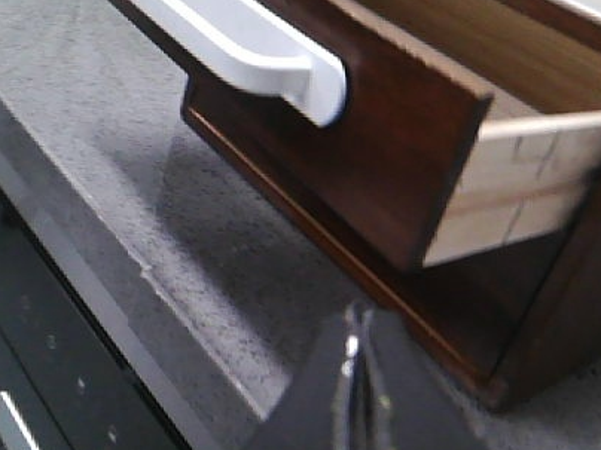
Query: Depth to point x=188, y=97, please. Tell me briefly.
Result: From the lens, point x=188, y=97 is about 0.586 m away.
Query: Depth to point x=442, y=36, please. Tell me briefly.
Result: From the lens, point x=442, y=36 is about 0.486 m away.
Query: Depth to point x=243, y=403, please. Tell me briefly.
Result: From the lens, point x=243, y=403 is about 0.366 m away.
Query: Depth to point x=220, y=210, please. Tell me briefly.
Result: From the lens, point x=220, y=210 is about 0.497 m away.
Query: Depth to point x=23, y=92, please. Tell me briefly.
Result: From the lens, point x=23, y=92 is about 0.558 m away.
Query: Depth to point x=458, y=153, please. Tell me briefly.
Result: From the lens, point x=458, y=153 is about 0.251 m away.
